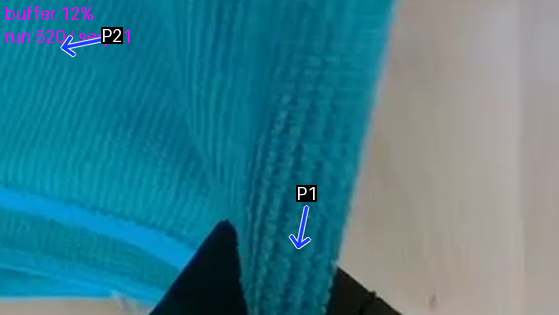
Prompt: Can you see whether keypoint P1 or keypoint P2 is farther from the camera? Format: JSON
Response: {"value": "keypoint P2"}

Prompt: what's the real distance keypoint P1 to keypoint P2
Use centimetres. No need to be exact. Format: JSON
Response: {"value_cm": 8}

